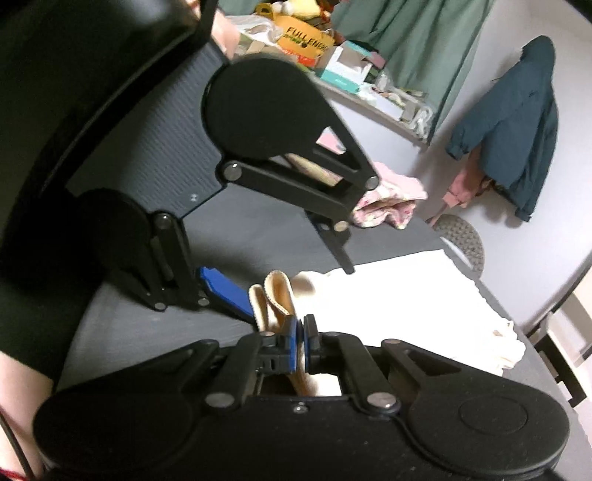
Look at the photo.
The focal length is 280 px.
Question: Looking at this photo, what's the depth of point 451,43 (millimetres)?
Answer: 831

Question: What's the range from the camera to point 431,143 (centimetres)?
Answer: 110.5

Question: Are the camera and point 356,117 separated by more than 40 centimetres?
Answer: Yes

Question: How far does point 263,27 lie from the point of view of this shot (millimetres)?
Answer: 623

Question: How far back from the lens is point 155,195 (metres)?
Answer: 0.105

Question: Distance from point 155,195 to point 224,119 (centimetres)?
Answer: 4.4

